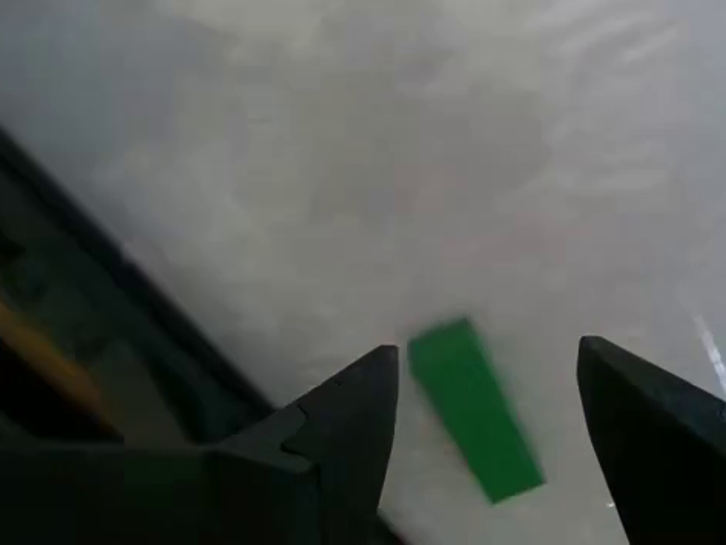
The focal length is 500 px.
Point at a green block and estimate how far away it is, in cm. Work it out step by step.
Pixel: (447, 358)
Edge pixels: (445, 425), (504, 398)
Size in the image = √((504 - 445)² + (425 - 398)²) = 65 px
Actual size ≈ 2.4 cm
Depth = focal length · actual size / size in the image = 500 · 2.4 / 65 = 18.5 cm
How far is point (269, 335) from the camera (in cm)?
16.6
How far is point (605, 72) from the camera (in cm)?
13.7
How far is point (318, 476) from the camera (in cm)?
5.6
